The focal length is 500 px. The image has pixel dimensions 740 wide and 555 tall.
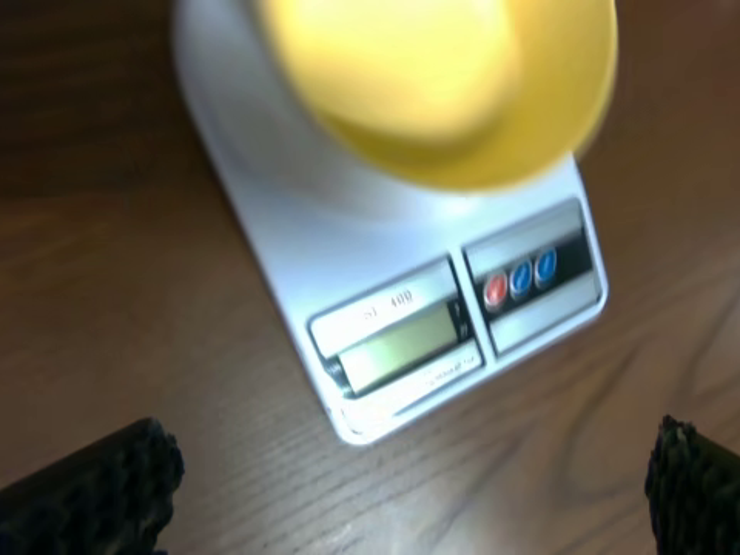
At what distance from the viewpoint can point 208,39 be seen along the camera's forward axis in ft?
0.569

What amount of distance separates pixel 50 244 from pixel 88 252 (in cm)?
1.3

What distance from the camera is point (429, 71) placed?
19.1cm

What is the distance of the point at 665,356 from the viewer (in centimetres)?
27.4

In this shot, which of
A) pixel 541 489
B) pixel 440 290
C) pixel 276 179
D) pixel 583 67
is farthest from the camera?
pixel 541 489

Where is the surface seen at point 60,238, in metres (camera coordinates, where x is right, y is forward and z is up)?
(-0.114, 0.197, 0.015)

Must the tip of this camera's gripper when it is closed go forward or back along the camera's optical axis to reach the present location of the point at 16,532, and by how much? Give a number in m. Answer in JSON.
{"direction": "back", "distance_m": 0.030}

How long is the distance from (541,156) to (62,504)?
0.152 m

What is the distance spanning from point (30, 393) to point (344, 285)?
12.1 cm

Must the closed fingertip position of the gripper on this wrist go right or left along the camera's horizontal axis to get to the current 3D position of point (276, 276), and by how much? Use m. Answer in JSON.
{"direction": "left", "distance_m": 0.043}

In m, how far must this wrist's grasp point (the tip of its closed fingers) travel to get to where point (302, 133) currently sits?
0.124

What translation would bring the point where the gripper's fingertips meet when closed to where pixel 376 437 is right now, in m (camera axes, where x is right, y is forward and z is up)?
(-0.005, 0.119, -0.034)

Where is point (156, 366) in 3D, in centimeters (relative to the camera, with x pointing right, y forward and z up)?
(-8.3, 20.5, -3.5)

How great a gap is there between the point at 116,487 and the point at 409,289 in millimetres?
142

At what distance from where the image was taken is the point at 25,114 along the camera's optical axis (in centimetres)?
19.4

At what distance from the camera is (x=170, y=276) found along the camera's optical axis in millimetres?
207

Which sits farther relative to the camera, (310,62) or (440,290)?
(440,290)

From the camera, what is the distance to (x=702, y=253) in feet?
0.922

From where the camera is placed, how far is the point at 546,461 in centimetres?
25.3

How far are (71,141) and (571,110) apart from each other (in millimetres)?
183

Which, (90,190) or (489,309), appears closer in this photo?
(90,190)

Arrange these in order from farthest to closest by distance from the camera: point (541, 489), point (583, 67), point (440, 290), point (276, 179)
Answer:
point (541, 489)
point (440, 290)
point (276, 179)
point (583, 67)

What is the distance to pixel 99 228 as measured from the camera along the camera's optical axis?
0.200 m

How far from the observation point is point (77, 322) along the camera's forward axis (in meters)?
0.198

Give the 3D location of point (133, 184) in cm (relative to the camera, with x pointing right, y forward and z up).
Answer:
(-9.1, 20.3, 3.6)

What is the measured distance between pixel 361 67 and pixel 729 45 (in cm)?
25.8
